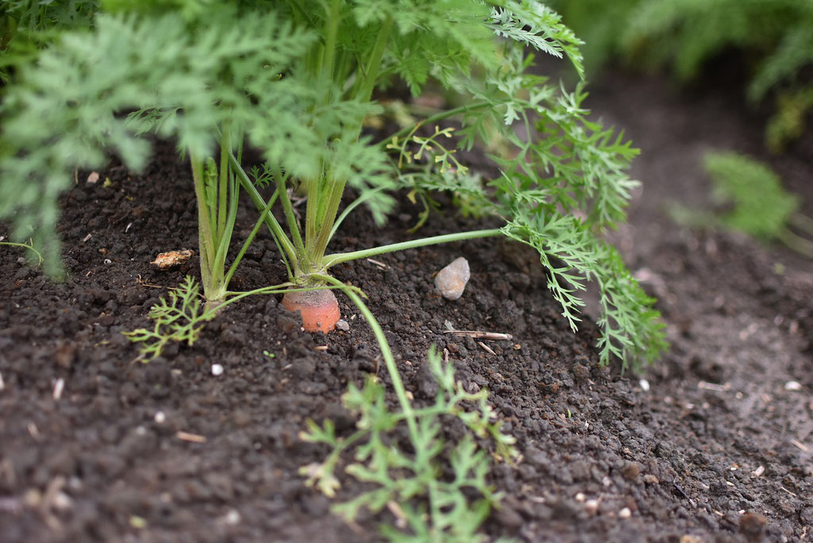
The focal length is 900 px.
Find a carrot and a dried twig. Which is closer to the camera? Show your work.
Carrot: at (314, 309), depth ≈ 52.0 cm
Dried twig: at (479, 334), depth ≈ 57.2 cm
Depths: 52.0 < 57.2
Answer: carrot
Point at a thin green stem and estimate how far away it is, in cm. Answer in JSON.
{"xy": [405, 246], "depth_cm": 52.6}
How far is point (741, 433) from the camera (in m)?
0.621
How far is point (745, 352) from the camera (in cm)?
73.0
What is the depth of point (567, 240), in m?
0.564
